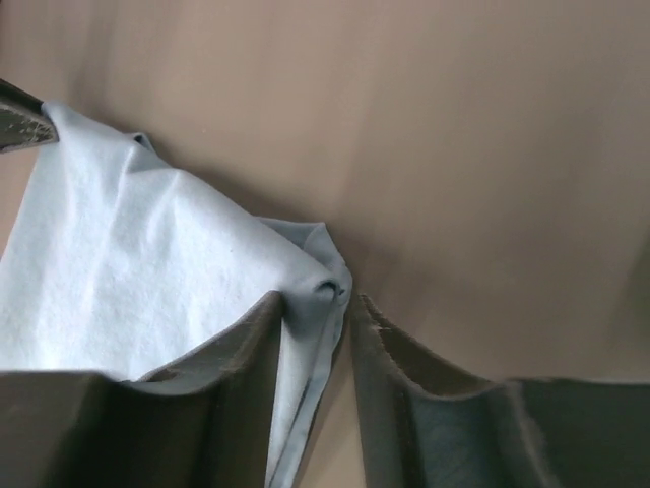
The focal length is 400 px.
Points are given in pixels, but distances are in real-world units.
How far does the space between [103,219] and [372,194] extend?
6.36 inches

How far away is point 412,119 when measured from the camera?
167mm

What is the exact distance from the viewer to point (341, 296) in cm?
16.9

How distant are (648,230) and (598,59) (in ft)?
0.196

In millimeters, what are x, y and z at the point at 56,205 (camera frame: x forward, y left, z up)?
(259, 177, 27)

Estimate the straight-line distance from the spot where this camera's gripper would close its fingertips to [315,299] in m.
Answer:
0.005

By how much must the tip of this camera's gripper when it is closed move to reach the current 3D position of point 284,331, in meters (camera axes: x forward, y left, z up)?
(0.015, 0.013, -0.015)

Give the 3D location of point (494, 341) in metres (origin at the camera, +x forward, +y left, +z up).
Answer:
(0.152, -0.065, -0.036)

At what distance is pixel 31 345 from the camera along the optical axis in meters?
0.260

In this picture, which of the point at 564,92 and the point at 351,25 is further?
the point at 351,25

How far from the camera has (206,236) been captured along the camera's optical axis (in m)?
0.188

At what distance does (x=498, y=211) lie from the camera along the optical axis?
0.494 ft

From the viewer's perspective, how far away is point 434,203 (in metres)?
0.163

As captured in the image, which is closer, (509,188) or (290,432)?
(509,188)

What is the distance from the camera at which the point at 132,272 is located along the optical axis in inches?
8.53

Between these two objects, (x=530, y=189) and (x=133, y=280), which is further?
(x=133, y=280)

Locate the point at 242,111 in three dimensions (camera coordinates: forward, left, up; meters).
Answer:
(0.215, 0.045, 0.074)

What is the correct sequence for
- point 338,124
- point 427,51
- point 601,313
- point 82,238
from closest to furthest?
point 601,313
point 427,51
point 338,124
point 82,238

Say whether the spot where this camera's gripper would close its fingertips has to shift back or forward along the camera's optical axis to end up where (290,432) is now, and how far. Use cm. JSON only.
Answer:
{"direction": "forward", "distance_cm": 2.9}

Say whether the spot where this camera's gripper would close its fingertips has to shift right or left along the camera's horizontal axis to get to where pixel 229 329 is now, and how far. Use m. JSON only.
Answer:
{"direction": "left", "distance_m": 0.022}

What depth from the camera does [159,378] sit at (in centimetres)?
7.3

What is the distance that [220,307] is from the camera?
18.3 centimetres

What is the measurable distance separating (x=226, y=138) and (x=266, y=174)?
36 millimetres

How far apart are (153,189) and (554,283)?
0.194 m

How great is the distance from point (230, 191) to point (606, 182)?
0.563ft

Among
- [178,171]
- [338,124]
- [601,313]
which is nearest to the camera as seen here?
[601,313]
